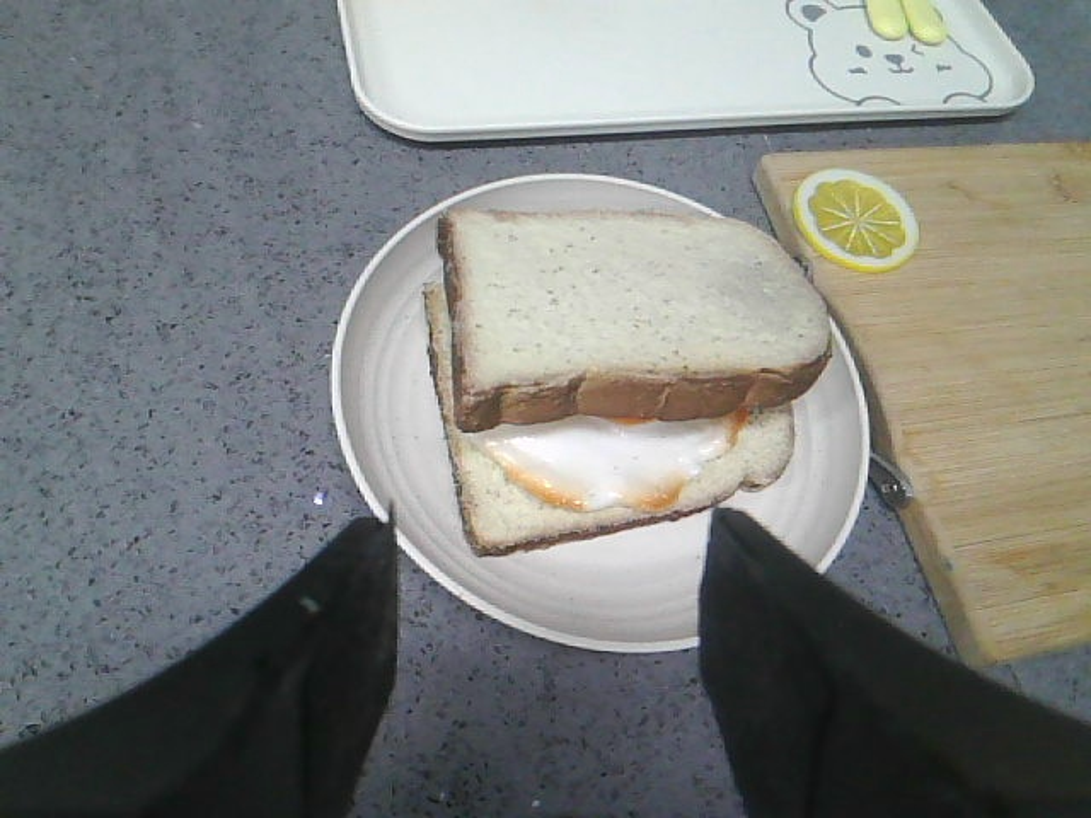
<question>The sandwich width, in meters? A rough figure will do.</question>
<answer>approximately 0.14 m</answer>
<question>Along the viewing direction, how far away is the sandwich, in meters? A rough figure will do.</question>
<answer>approximately 0.27 m</answer>
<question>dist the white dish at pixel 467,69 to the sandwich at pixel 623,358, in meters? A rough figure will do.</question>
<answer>approximately 0.21 m</answer>
